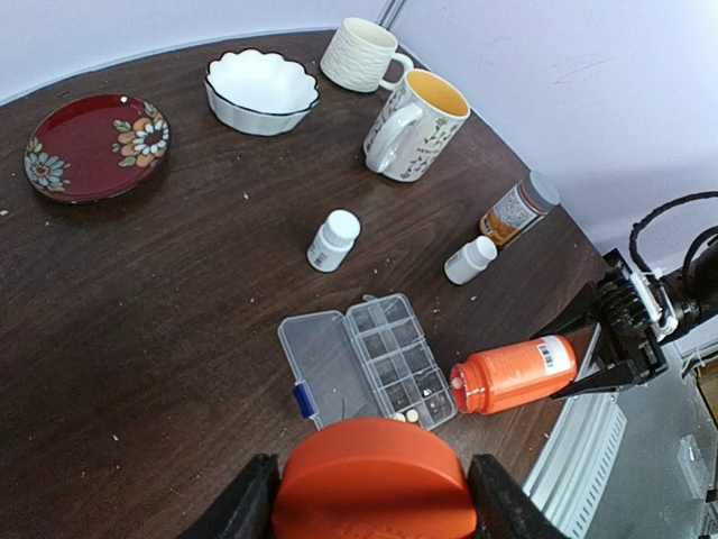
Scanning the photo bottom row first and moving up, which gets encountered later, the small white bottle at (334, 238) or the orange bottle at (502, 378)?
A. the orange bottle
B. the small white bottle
B

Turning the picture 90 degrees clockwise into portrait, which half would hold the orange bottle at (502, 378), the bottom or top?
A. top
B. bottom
B

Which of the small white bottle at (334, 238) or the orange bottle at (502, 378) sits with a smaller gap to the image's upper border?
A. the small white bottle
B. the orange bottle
A

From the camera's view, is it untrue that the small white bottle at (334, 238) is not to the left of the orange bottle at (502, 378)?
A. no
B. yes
B

